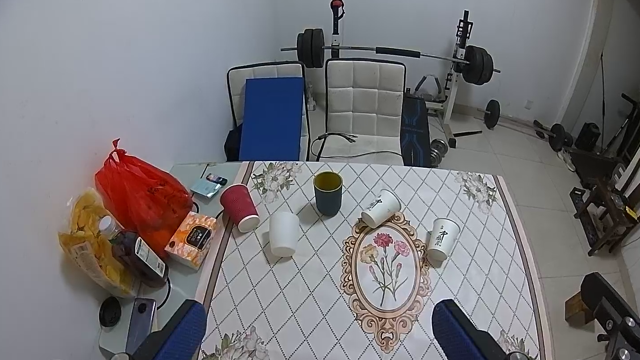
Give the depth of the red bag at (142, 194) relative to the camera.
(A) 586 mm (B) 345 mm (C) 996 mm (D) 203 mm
A
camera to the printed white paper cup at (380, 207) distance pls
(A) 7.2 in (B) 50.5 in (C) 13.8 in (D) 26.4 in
D
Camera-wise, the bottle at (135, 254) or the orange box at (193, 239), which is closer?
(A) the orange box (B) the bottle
B
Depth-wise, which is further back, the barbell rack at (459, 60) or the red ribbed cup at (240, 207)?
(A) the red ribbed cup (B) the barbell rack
B
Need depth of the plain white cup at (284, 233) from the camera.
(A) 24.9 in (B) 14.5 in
A
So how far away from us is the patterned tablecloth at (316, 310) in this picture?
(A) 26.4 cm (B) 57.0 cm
B
